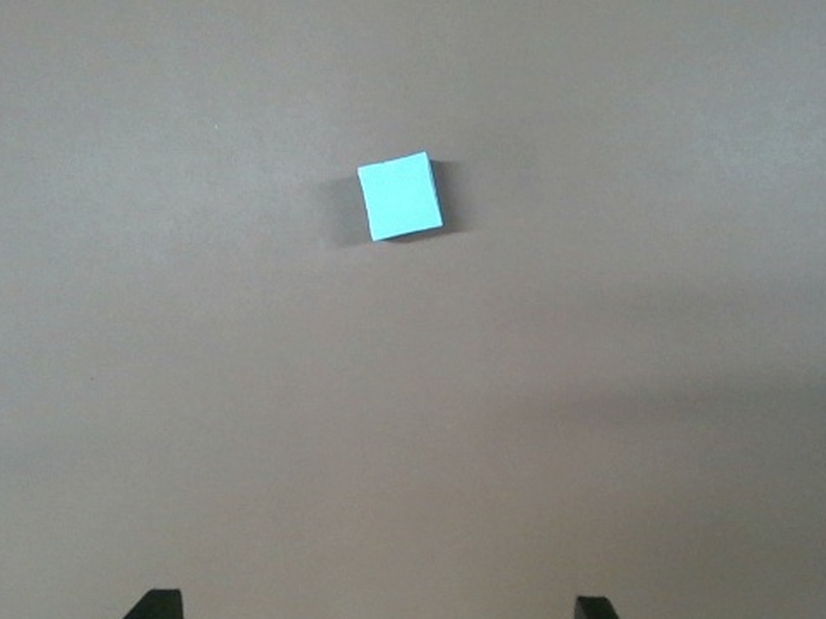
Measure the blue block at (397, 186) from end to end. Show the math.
Physical size ≈ 5.8 cm
Edge pixels: (392, 161), (408, 232)
Apparent size = √((408 − 392)² + (232 − 161)²) = 73 px
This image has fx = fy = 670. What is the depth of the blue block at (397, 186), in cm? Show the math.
Distance = focal length × physical size / apparent size = 670 × 5.8 / 73 = 53.2 cm
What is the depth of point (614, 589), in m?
0.670
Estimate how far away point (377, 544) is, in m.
0.669
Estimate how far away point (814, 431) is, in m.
0.626
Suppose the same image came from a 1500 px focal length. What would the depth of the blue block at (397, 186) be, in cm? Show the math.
Distance = focal length × physical size / apparent size = 1500 × 5.8 / 73 = 119.2 cm
